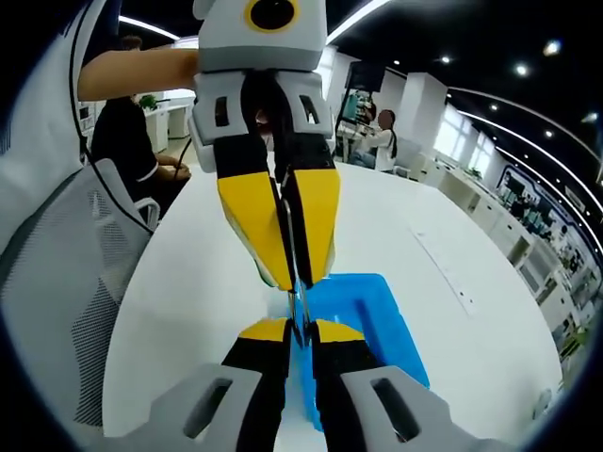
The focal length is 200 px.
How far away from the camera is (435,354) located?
20.1cm

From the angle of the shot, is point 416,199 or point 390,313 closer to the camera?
point 390,313

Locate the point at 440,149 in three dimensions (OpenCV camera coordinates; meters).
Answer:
(3.532, -2.105, 3.950)

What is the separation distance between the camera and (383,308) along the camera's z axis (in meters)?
0.222

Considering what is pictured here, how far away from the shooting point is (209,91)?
0.262ft

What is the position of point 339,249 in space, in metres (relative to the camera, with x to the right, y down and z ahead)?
(0.064, 0.033, 0.353)

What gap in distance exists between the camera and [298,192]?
80 millimetres

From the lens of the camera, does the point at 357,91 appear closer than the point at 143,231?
No

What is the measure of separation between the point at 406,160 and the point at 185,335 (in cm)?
255.5

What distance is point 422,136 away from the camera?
342.0 cm

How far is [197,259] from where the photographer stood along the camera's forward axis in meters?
0.262

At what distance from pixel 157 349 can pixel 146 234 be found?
20.6 centimetres

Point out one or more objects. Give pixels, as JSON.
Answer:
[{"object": "tweezers", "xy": [296, 273]}]

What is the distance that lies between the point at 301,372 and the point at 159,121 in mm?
3647

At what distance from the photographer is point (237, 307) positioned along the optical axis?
221mm

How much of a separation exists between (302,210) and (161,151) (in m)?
3.690

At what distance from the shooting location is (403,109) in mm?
3393

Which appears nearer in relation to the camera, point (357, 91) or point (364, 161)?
point (357, 91)
